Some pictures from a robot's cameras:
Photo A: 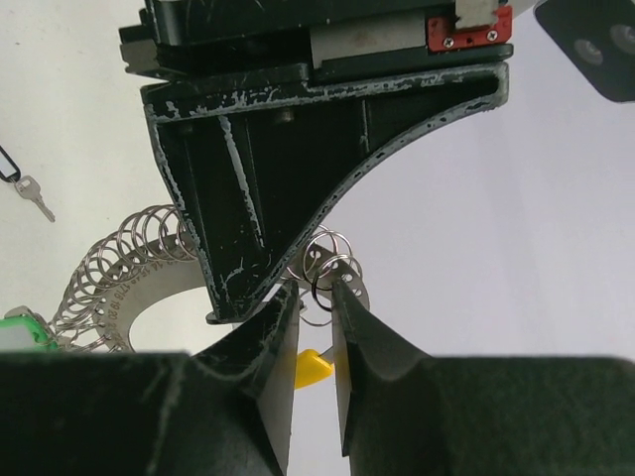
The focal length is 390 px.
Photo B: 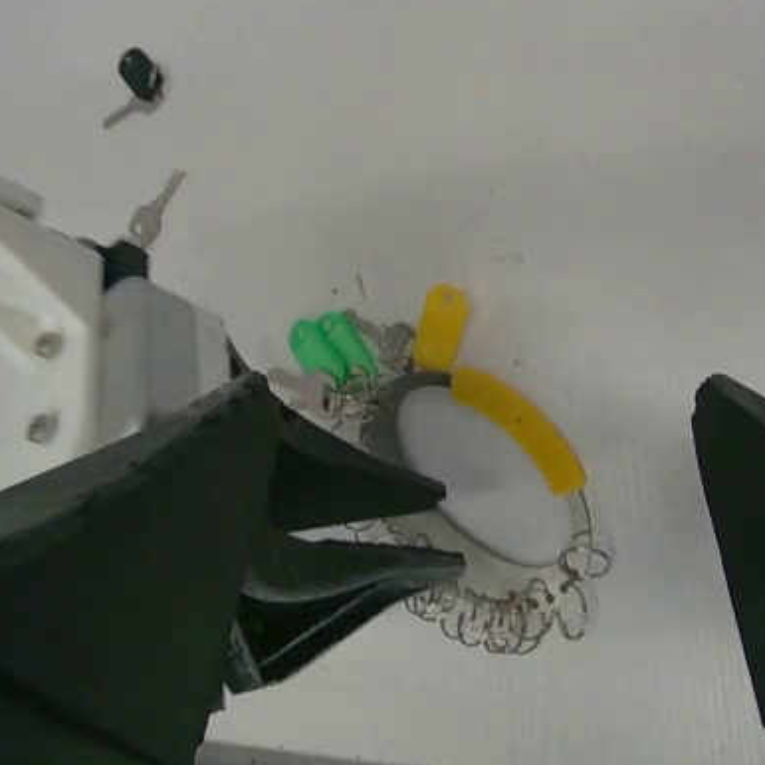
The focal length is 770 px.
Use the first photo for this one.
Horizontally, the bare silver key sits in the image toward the left.
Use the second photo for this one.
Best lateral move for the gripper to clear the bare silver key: right.
